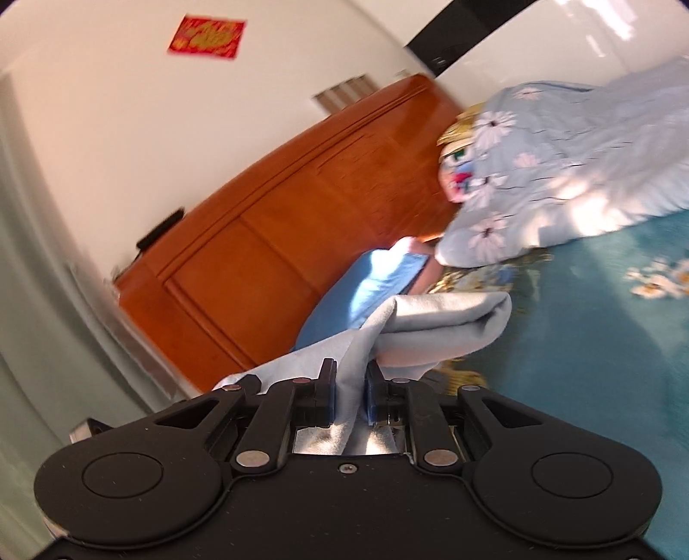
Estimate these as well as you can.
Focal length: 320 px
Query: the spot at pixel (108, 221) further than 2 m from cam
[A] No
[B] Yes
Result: [A] No
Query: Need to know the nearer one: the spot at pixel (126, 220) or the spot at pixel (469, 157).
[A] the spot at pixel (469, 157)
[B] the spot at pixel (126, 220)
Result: [B] the spot at pixel (126, 220)
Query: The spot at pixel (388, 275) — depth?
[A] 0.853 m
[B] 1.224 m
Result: [A] 0.853 m
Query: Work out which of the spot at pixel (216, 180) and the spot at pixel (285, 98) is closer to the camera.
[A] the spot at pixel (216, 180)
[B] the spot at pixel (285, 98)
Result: [A] the spot at pixel (216, 180)
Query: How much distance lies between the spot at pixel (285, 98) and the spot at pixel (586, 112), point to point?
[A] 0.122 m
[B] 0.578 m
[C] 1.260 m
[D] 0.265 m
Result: [C] 1.260 m
